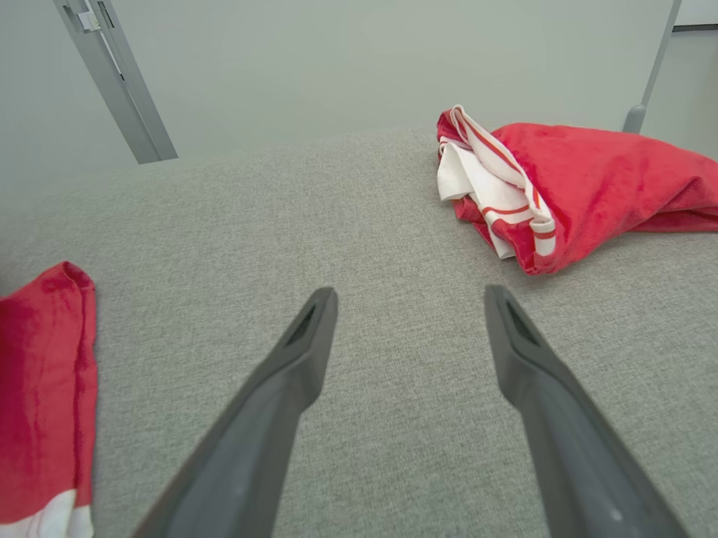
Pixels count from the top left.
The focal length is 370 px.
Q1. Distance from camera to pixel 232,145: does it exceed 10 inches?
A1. yes

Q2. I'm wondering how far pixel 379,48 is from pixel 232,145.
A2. Straight line: 12.5 inches.

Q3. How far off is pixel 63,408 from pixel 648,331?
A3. I get 11.1 inches.

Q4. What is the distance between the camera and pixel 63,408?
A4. That's 6.8 inches.

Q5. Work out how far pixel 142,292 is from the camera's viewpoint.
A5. Close to 9.1 inches.

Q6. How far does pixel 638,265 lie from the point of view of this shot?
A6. 8.1 inches or so.

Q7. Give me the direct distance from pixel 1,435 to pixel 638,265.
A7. Straight line: 13.3 inches.

